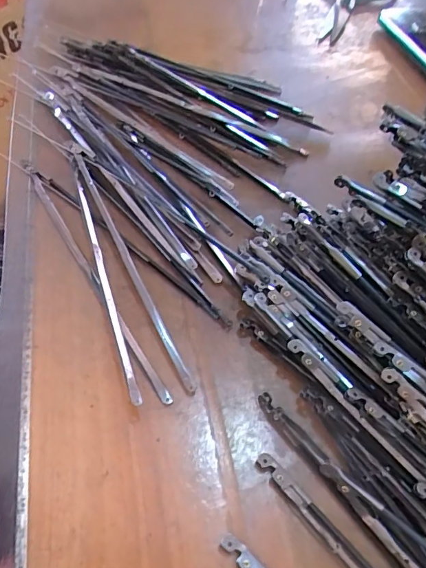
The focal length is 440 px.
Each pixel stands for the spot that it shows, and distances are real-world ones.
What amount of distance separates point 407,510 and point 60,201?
25.2 cm

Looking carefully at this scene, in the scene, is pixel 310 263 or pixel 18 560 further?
pixel 310 263

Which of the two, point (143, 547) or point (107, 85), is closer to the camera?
point (143, 547)

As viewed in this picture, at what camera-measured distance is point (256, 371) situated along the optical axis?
0.226 metres

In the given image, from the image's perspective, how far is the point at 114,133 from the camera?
1.027ft

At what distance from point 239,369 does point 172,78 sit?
24.9 centimetres

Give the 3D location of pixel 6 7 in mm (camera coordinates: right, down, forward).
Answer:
(-333, -447, 712)

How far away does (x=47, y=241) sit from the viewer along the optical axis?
0.264 m

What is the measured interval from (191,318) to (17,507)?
0.382 ft

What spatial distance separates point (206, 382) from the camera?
221mm

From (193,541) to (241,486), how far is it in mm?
30

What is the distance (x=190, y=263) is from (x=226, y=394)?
78mm

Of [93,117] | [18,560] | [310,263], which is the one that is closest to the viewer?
[18,560]

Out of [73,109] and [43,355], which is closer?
[43,355]

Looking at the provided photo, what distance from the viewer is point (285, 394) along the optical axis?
0.726ft

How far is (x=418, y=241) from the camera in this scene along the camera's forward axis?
20.7 cm

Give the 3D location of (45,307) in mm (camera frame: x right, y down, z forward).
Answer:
(-91, 12, 239)

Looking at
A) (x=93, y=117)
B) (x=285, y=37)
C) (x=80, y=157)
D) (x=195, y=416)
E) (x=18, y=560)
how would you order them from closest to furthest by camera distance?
(x=18, y=560) < (x=195, y=416) < (x=80, y=157) < (x=93, y=117) < (x=285, y=37)

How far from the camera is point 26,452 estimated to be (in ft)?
0.642

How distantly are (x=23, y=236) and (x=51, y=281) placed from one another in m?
0.040

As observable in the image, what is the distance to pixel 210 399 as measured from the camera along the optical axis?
21.7cm

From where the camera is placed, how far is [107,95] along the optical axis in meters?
0.344

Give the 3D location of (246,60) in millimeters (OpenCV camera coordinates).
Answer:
(31, -204, 403)
